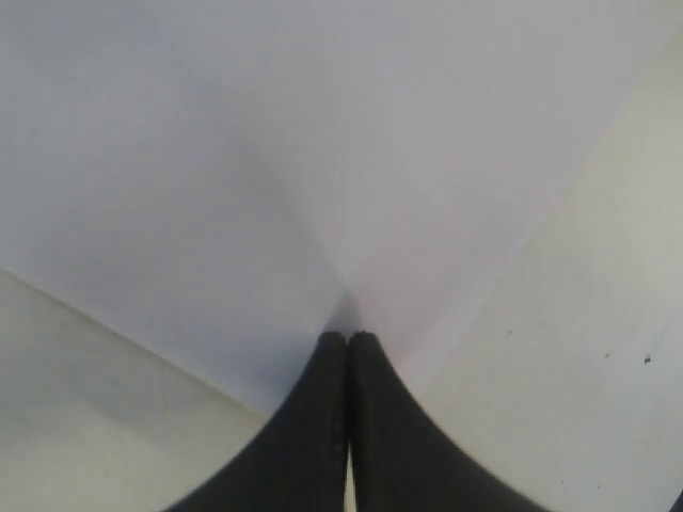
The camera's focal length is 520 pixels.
[request] Which horizontal and vertical shift centers the end effector on the paper near 238,178? Answer in a sentence.
[reply] In the wrist camera view, aligning the jaws with the paper near 238,178 takes a move of 2.2 cm left and 4.5 cm up.
[request] Please tell me the depth of the paper near 238,178 as seen from the camera. Answer in a sentence.
[reply] The range from the camera to the paper near 238,178 is 10.4 cm.
